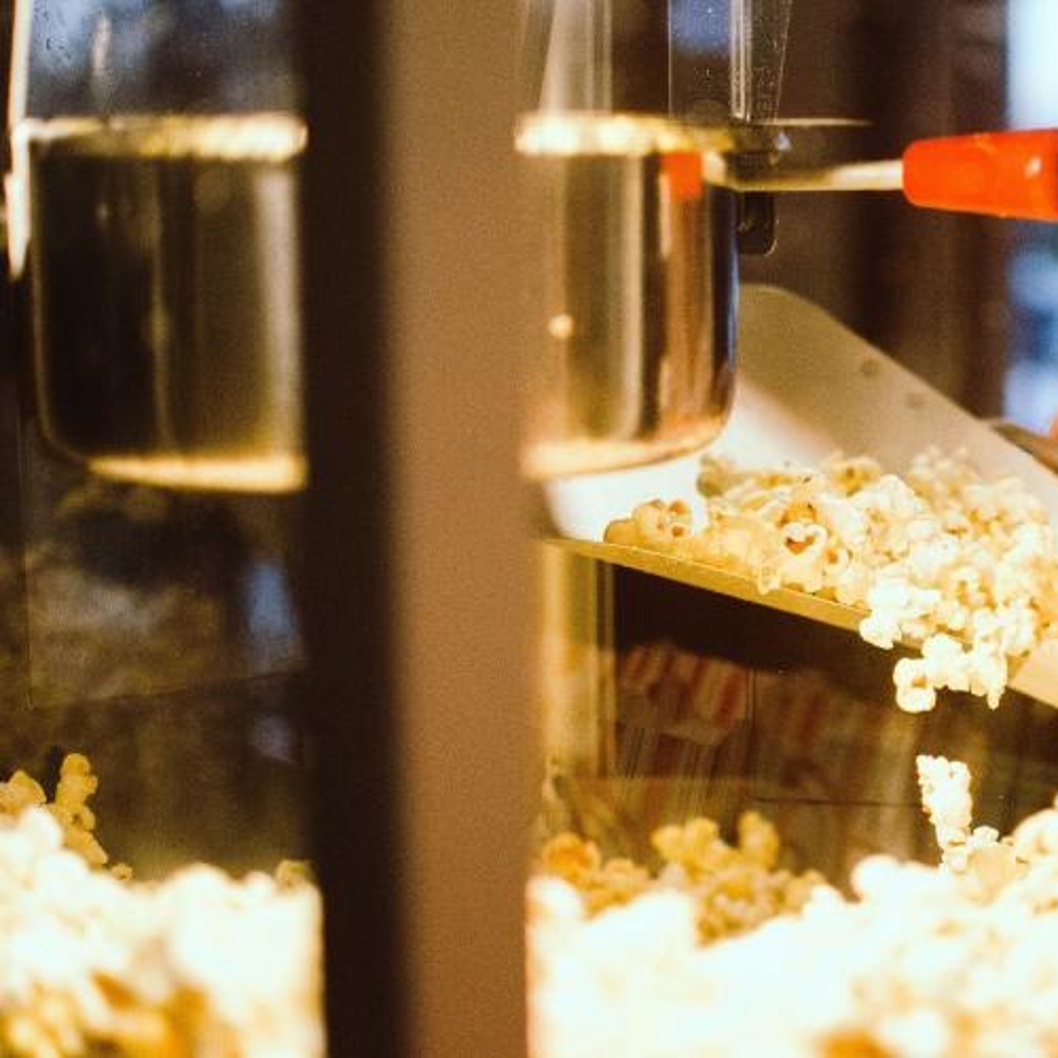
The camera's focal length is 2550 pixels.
Operator: Please give distance of the metal rod at [813, 178] from the stainless steel pot at [627, 290].
Robot: 108 mm.
